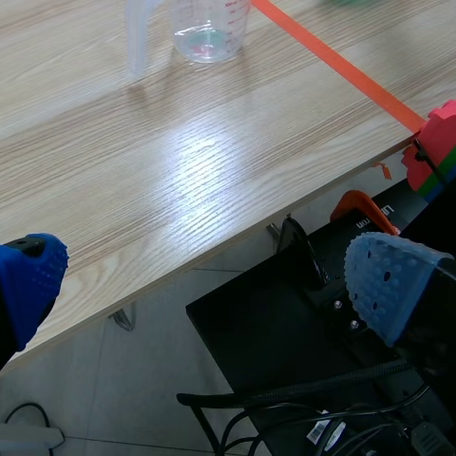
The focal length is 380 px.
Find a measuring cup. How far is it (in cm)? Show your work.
Location: (208, 28)
Edges: (172, 31), (244, 31)
Size in the image = 244 − 172 = 72 px
Real size ≈ 7.1 cm
Depth = focal length × real size / size in the image = 380 × 7.1 / 72 = 37.5 cm
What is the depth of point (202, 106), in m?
0.357
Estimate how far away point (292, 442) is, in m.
0.419
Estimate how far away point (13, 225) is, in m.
0.306
